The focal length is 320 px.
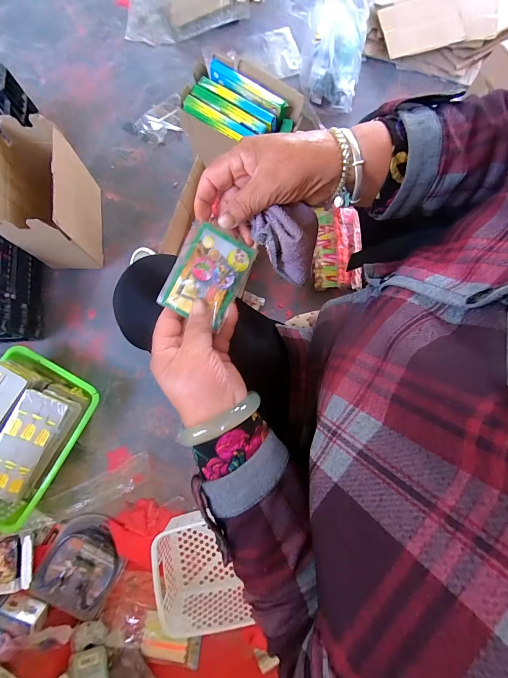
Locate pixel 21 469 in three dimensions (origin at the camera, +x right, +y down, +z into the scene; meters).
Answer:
(-0.465, 0.259, 0.631)

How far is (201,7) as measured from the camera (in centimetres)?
90.2

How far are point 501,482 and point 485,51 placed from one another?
1290mm

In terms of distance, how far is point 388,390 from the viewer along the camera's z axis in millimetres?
200

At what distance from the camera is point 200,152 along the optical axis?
0.720m

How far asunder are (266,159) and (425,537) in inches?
10.26

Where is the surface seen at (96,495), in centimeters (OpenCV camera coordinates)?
(-34.5, 33.8, 69.5)

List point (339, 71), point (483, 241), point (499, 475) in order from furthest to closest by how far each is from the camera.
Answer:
1. point (339, 71)
2. point (483, 241)
3. point (499, 475)

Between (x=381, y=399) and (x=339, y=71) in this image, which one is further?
(x=339, y=71)

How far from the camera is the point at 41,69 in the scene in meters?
0.905

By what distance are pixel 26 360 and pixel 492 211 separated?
2.851 ft

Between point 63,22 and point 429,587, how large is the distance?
1.535 m

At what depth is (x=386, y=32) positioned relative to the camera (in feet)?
2.937

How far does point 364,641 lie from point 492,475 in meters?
0.088

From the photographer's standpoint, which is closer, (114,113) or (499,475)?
(499,475)

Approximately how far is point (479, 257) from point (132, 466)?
0.751 m

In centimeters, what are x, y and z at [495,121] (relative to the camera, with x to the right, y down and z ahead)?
(19.4, -17.5, 25.0)

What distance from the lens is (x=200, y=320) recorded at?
0.884ft

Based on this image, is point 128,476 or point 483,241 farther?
point 128,476

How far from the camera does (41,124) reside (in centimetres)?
63.9

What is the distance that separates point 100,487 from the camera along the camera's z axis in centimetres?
70.8

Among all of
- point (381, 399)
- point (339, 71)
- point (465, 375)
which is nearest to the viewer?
point (465, 375)

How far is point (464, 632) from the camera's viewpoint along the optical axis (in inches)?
4.82
